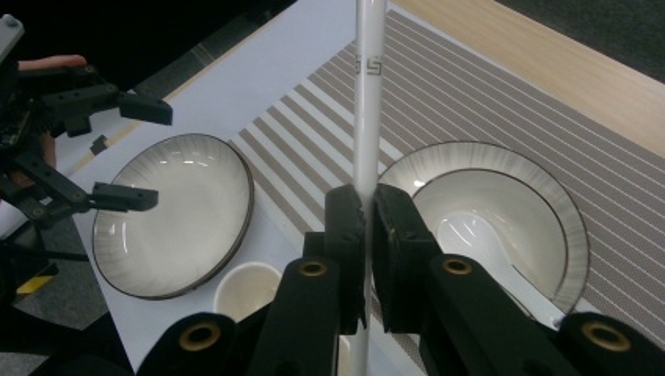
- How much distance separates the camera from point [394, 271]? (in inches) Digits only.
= 3.0
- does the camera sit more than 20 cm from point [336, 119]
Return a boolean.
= True
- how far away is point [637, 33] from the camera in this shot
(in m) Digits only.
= 1.134
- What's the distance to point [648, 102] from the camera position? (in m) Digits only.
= 0.354
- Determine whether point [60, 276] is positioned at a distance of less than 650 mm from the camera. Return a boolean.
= False
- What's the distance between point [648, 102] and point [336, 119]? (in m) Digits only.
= 0.329
